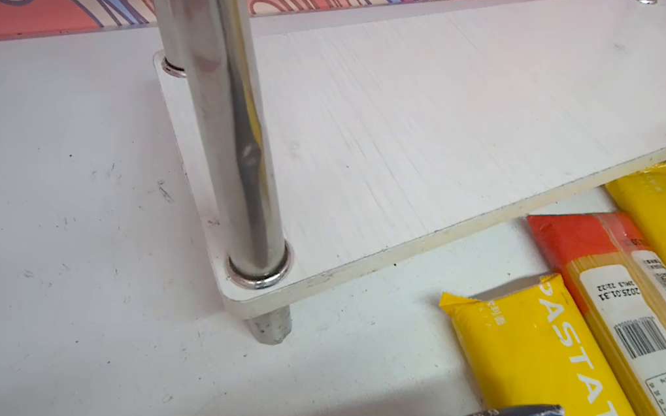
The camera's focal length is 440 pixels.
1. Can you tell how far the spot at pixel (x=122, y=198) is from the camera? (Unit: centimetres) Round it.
33
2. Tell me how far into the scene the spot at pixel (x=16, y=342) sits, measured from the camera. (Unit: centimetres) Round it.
27
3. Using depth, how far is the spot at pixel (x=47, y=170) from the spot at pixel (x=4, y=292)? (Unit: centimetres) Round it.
9
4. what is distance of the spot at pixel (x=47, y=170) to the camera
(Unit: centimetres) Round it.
35
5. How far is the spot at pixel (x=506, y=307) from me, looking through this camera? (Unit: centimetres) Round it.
25
